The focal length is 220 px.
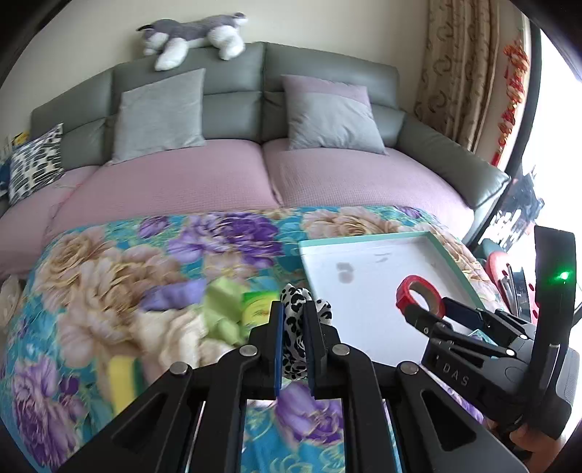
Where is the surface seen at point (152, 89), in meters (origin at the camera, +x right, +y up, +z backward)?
(-0.564, 0.662, -0.605)

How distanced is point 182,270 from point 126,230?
0.187 m

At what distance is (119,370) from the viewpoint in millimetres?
130

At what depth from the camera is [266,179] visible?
0.622 m

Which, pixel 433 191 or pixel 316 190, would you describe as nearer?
pixel 316 190

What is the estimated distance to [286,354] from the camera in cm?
11.3

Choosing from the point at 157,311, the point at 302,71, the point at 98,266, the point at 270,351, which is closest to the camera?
the point at 270,351

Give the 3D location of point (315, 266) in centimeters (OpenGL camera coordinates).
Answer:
(4.1, -2.6, -35.3)

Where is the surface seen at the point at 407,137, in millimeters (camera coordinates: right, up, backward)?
(618, 592, -946)

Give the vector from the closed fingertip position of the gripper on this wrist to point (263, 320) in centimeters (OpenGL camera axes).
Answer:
(-3.1, -4.9, -12.8)

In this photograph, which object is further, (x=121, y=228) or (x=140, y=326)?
(x=121, y=228)

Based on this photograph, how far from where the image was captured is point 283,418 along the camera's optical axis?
19.6 centimetres

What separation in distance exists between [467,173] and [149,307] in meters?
1.113

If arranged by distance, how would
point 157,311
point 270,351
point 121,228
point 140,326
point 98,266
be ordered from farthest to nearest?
point 121,228, point 98,266, point 157,311, point 140,326, point 270,351

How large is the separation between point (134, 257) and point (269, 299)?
10.09 inches

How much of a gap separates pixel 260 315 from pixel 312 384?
204mm

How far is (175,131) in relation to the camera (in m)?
0.657

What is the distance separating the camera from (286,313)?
114 millimetres

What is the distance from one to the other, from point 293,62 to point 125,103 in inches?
30.66

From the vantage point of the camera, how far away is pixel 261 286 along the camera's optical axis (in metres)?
0.322

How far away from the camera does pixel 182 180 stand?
1.707 feet

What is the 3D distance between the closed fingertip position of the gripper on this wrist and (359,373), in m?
0.073

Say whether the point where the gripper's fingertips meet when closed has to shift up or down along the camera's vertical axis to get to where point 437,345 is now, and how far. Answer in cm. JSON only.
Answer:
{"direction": "down", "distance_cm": 2.2}

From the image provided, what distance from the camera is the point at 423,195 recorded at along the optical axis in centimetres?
61.3

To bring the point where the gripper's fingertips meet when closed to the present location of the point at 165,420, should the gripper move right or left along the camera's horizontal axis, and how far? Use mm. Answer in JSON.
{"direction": "left", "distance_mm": 34}

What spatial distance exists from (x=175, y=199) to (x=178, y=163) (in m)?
0.201

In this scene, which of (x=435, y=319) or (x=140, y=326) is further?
(x=140, y=326)
